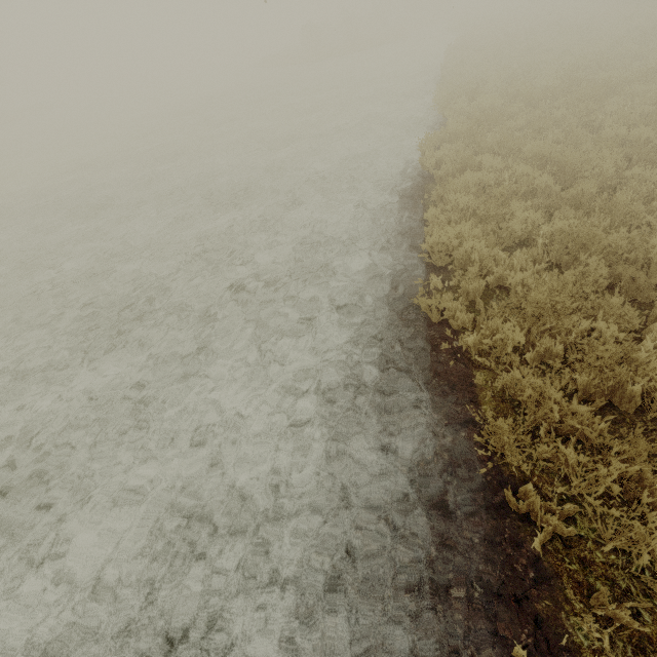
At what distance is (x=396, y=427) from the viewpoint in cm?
360

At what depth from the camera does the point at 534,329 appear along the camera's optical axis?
3.69 m

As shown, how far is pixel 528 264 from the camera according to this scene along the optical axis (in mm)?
4590

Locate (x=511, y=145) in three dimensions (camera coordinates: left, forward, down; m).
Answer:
(-4.09, 7.33, -4.09)

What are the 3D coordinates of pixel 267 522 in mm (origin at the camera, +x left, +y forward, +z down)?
(597, 3213, 1893)

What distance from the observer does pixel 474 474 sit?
3068 mm

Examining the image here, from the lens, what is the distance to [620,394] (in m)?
3.17

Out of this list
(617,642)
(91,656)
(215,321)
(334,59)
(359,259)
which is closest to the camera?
(617,642)

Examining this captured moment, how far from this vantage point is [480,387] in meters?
3.66

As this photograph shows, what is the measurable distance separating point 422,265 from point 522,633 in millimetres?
4564

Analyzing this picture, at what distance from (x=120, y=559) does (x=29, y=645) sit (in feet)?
2.74

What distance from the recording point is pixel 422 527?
9.44 feet

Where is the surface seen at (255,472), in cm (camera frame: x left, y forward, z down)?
(80, 359, 158)

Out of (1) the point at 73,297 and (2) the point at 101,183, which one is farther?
(2) the point at 101,183

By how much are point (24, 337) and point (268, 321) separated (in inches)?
192

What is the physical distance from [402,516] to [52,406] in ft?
16.7

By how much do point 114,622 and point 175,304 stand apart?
4.53 m

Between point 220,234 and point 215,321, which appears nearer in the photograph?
point 215,321

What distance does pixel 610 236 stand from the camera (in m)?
4.36

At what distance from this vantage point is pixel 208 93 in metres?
28.2

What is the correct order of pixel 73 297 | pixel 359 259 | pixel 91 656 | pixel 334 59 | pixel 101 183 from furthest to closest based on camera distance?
pixel 334 59 → pixel 101 183 → pixel 73 297 → pixel 359 259 → pixel 91 656

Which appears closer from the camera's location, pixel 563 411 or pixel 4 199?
pixel 563 411

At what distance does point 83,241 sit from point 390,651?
10802 millimetres
